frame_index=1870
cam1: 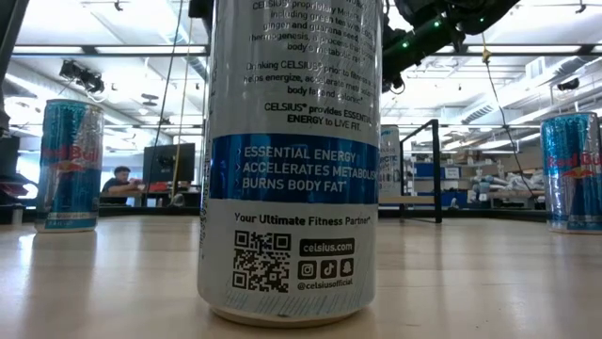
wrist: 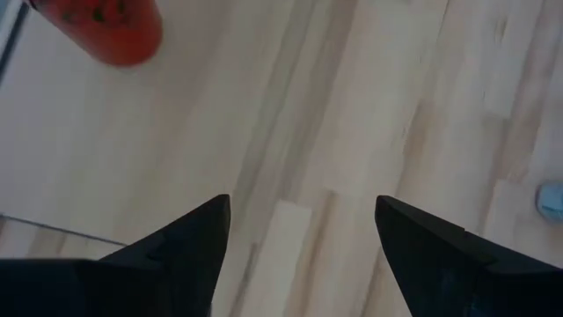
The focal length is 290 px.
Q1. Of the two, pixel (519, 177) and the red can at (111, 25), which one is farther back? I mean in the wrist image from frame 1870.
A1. pixel (519, 177)

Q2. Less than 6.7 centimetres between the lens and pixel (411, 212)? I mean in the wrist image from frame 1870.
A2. no

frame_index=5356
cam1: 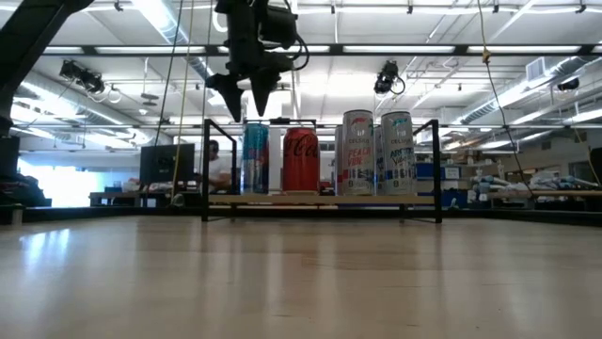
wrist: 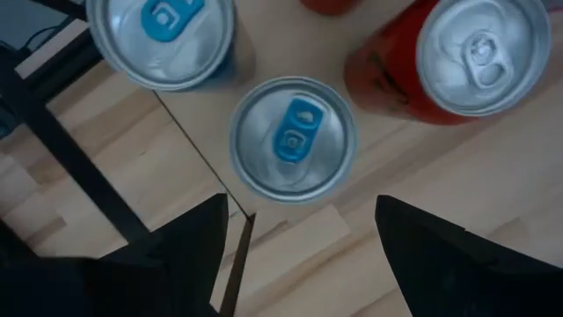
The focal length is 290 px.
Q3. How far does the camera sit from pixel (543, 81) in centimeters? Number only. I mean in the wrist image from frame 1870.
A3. 38.5

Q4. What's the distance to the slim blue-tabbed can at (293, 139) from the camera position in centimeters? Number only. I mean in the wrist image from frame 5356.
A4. 11.2

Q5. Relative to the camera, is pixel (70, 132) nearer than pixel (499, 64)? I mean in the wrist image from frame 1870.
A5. yes

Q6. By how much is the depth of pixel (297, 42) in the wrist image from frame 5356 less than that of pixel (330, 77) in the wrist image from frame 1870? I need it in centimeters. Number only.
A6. 9.2

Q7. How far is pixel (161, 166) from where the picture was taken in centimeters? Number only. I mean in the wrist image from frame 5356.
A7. 29.8

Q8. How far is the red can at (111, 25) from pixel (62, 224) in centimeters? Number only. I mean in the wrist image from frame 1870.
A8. 16.1

